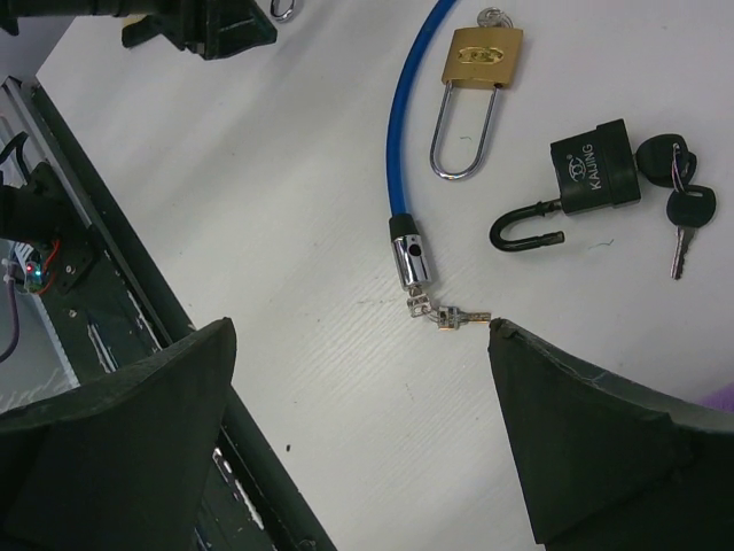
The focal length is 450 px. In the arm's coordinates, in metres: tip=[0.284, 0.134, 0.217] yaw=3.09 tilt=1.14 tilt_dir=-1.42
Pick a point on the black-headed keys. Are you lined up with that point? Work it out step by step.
Black-headed keys: at (677, 212)
Spot straight below the gripper: (472, 352)
Gap right in the image ~ 0.141 m
Gap up in the image ~ 0.088 m
Image right, in the arm's axes = (cos(yaw), sin(yaw)) = (cos(3.09), sin(3.09)) = (-0.999, 0.052)
Image up, in the arm's axes = (-sin(yaw), cos(yaw)) = (-0.052, -0.999)
Move = gap right * image right + gap up * image up = 0.141 * (-0.999, 0.052) + 0.088 * (-0.052, -0.999) = (-0.145, -0.081) m
New position = tip + move = (0.284, 0.134) + (-0.145, -0.081) = (0.139, 0.053) m
Length of the move = sqrt((-0.145)**2 + (-0.081)**2) = 0.166 m
Lined up (within 0.02 m)? 0.166 >= 0.02, so no
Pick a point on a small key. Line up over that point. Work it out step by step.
Small key: at (461, 318)
Spot straight below the gripper: (472, 352)
Gap right in the image ~ -0.006 m
Gap up in the image ~ 0.026 m
Image right, in the arm's axes = (cos(yaw), sin(yaw)) = (cos(3.09), sin(3.09)) = (-0.999, 0.052)
Image up, in the arm's axes = (-sin(yaw), cos(yaw)) = (-0.052, -0.999)
Move = gap right * image right + gap up * image up = -0.006 * (-0.999, 0.052) + 0.026 * (-0.052, -0.999) = (0.005, -0.026) m
New position = tip + move = (0.284, 0.134) + (0.005, -0.026) = (0.289, 0.108) m
Length of the move = sqrt(0.005**2 + (-0.026)**2) = 0.026 m
Lined up before the move (within 0.02 m)? 0.026 >= 0.02, so no
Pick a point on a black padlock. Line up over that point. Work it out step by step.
Black padlock: at (593, 170)
Spot straight below the gripper: (472, 352)
Gap right in the image ~ 0.092 m
Gap up in the image ~ 0.118 m
Image right, in the arm's axes = (cos(yaw), sin(yaw)) = (cos(3.09), sin(3.09)) = (-0.999, 0.052)
Image up, in the arm's axes = (-sin(yaw), cos(yaw)) = (-0.052, -0.999)
Move = gap right * image right + gap up * image up = 0.092 * (-0.999, 0.052) + 0.118 * (-0.052, -0.999) = (-0.098, -0.113) m
New position = tip + move = (0.284, 0.134) + (-0.098, -0.113) = (0.186, 0.021) m
Length of the move = sqrt((-0.098)**2 + (-0.113)**2) = 0.150 m
Lined up before the move (within 0.02 m)? 0.150 >= 0.02, so no
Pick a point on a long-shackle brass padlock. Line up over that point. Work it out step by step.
Long-shackle brass padlock: at (485, 55)
Spot straight below the gripper: (472, 352)
Gap right in the image ~ 0.026 m
Gap up in the image ~ 0.234 m
Image right, in the arm's axes = (cos(yaw), sin(yaw)) = (cos(3.09), sin(3.09)) = (-0.999, 0.052)
Image up, in the arm's axes = (-sin(yaw), cos(yaw)) = (-0.052, -0.999)
Move = gap right * image right + gap up * image up = 0.026 * (-0.999, 0.052) + 0.234 * (-0.052, -0.999) = (-0.038, -0.232) m
New position = tip + move = (0.284, 0.134) + (-0.038, -0.232) = (0.246, -0.098) m
Length of the move = sqrt((-0.038)**2 + (-0.232)**2) = 0.235 m
Lined up before the move (within 0.02 m)? 0.235 >= 0.02, so no
